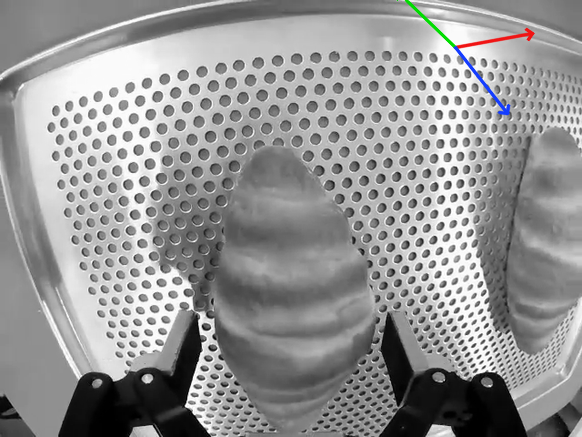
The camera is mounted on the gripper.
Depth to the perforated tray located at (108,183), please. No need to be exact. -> 0.13 m.
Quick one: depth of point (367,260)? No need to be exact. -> 0.16 m.
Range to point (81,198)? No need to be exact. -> 0.13 m.
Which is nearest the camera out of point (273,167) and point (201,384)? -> Point (273,167).
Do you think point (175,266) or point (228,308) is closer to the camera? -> Point (228,308).
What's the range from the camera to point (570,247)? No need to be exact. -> 0.12 m.
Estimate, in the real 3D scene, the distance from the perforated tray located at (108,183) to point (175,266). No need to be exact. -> 0.05 m.
